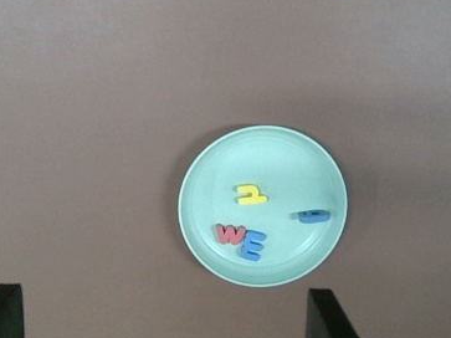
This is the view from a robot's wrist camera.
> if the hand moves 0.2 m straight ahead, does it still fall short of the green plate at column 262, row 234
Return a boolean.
True
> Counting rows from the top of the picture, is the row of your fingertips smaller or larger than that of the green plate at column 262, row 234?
Larger
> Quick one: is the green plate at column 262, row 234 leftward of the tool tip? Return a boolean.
False
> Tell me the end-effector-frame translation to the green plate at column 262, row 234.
0.091 m right, 0.102 m down, 0.421 m forward
